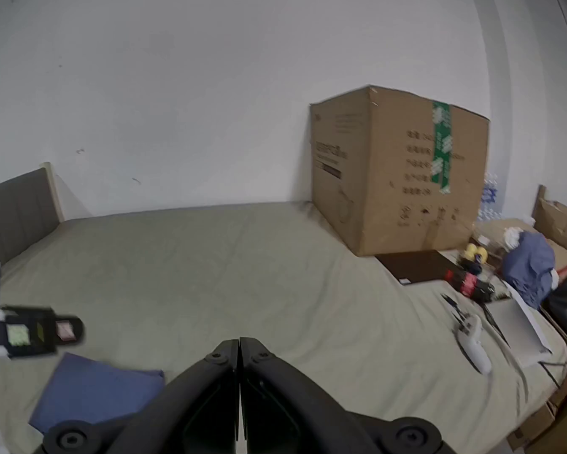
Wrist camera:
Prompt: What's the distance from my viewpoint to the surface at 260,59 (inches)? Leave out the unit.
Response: 38.3

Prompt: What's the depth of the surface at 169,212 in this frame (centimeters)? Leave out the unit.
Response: 107.7

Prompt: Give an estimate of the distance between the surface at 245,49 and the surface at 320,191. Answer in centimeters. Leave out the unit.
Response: 77.3

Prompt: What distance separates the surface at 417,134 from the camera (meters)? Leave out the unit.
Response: 0.606

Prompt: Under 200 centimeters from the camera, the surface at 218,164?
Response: yes

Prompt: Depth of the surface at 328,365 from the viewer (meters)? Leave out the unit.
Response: 0.369

